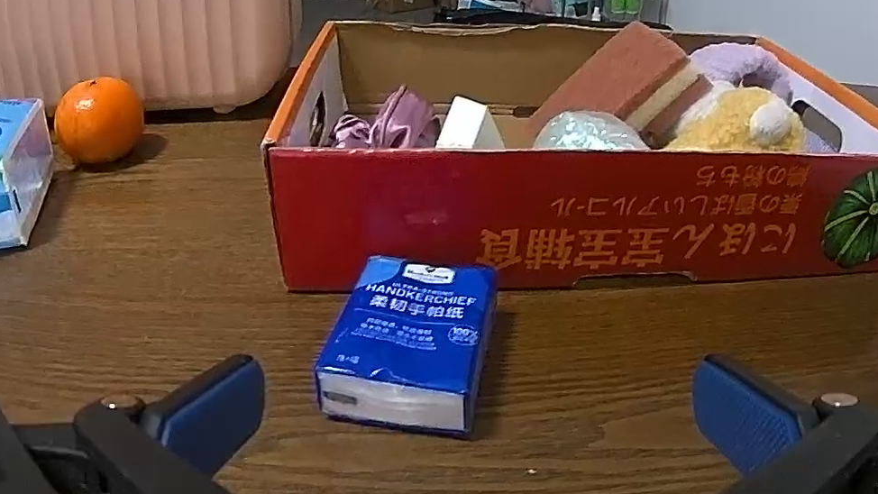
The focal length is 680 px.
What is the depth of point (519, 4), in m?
2.881
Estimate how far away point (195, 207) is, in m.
0.356
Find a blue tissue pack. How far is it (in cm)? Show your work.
Pixel: (402, 359)
Edge pixels: (331, 331), (484, 353)
Span in the image = sqrt((484 - 331)**2 + (353 - 331)**2) = 155 px
Actual span ~ 5.3 cm
Depth = focal length * actual span / span in the image = 680 * 5.3 / 155 = 23.3 cm
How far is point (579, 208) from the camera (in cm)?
28.0
